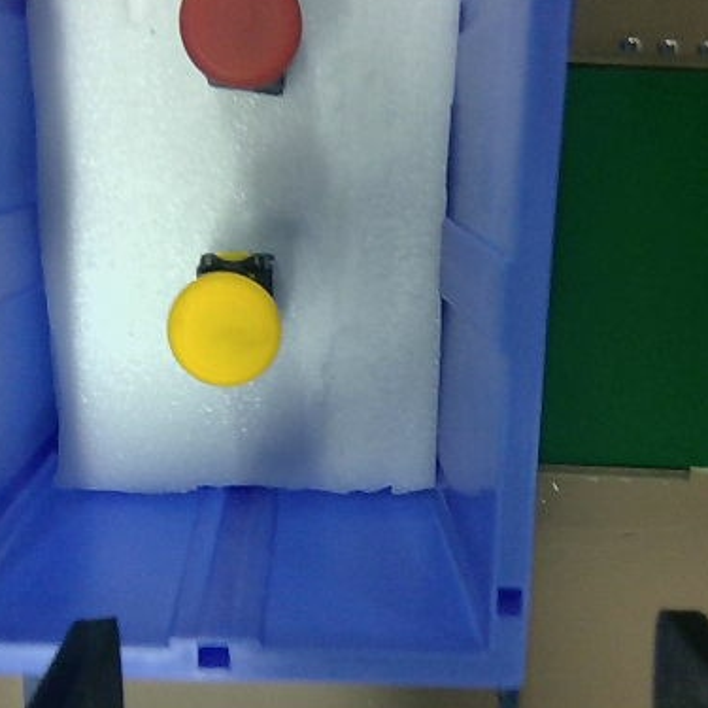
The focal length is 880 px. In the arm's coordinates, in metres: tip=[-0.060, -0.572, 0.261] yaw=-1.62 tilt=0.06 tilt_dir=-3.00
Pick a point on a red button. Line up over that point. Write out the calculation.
Red button: pixel (242, 25)
Where the gripper would land: (340, 372)
Offset right in the picture ≈ -0.031 m
Offset up in the picture ≈ 0.131 m
Picture right, in the arm's axes = (cos(yaw), sin(yaw)) = (cos(-1.62), sin(-1.62)) = (-0.049, -0.999)
Picture up, in the arm's axes = (-sin(yaw), cos(yaw)) = (0.999, -0.049)
Move = offset right × picture right + offset up × picture up = -0.031 × (-0.049, -0.999) + 0.131 × (0.999, -0.049) = (0.132, 0.025) m
New position = tip + move = (-0.060, -0.572) + (0.132, 0.025) = (0.072, -0.547) m
Length of the move = √(0.132² + 0.025²) = 0.134 m
Lined up before moving (within 0.02 m)? 0.134 ≥ 0.02, so no
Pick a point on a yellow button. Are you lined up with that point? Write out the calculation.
Yellow button: pixel (225, 327)
Where the gripper would land: (340, 372)
Offset right in the picture ≈ -0.041 m
Offset up in the picture ≈ 0.034 m
Picture right, in the arm's axes = (cos(yaw), sin(yaw)) = (cos(-1.62), sin(-1.62)) = (-0.049, -0.999)
Picture up, in the arm's axes = (-sin(yaw), cos(yaw)) = (0.999, -0.049)
Move = offset right × picture right + offset up × picture up = -0.041 × (-0.049, -0.999) + 0.034 × (0.999, -0.049) = (0.036, 0.039) m
New position = tip + move = (-0.060, -0.572) + (0.036, 0.039) = (-0.024, -0.533) m
Length of the move = √(0.036² + 0.039²) = 0.053 m
Lined up (within 0.02 m)? 0.053 ≥ 0.02, so no
